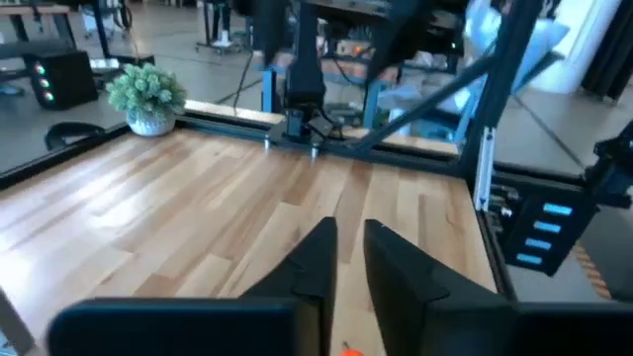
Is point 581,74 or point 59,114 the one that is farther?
point 581,74

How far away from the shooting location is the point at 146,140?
0.694 m

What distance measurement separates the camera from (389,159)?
0.673m

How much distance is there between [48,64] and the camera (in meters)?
3.017

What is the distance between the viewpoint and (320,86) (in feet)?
2.095

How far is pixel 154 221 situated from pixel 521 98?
19.036 feet

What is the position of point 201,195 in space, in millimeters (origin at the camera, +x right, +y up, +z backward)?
(-194, -24, -529)

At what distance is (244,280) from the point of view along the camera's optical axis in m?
0.382

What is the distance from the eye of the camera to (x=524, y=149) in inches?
124.26

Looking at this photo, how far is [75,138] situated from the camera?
24.94 inches

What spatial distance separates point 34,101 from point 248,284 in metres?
4.265

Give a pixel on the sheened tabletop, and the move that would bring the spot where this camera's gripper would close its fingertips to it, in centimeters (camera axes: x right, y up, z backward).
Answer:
[228,208], offset (-15.1, -2.4, -39.6)

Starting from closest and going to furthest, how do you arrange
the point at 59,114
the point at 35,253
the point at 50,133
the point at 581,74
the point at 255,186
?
the point at 35,253 < the point at 255,186 < the point at 50,133 < the point at 59,114 < the point at 581,74

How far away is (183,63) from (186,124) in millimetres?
4821

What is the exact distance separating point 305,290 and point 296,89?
0.607 m

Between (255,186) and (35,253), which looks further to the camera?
(255,186)

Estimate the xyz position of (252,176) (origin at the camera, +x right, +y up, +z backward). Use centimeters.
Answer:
(-12.2, 0.8, -59.4)

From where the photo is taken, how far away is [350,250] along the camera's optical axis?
17.36 inches
